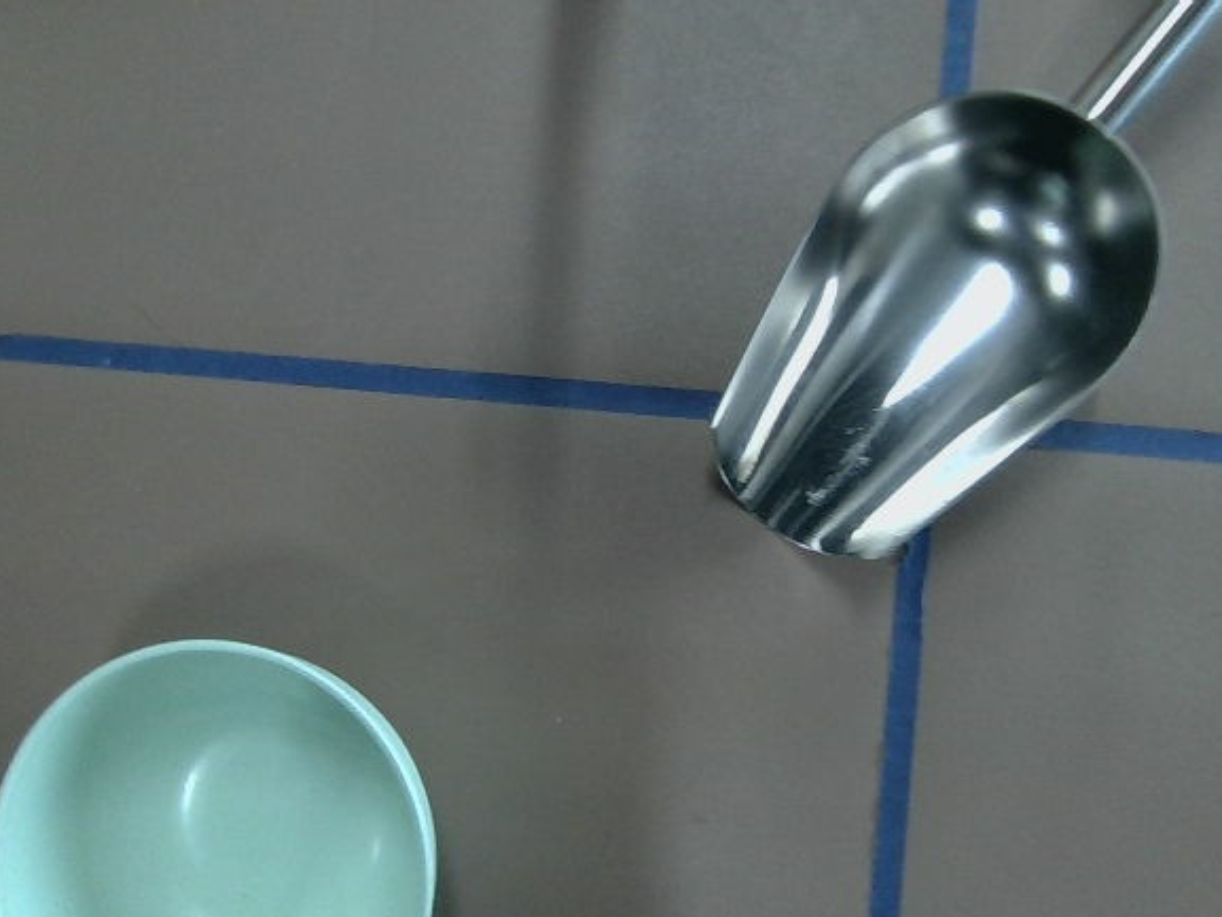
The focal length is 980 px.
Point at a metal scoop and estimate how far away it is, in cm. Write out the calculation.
Pixel: (966, 286)
Edges: (813, 550), (1094, 74)
Apparent size = √((1094 − 813)² + (550 − 74)²) = 553 px
Real size ≈ 16.1 cm
Distance from the camera = focal length × real size / apparent size = 980 × 16.1 / 553 = 28.5 cm
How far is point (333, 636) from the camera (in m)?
0.343
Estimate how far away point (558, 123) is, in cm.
34.1
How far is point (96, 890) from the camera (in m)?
0.325
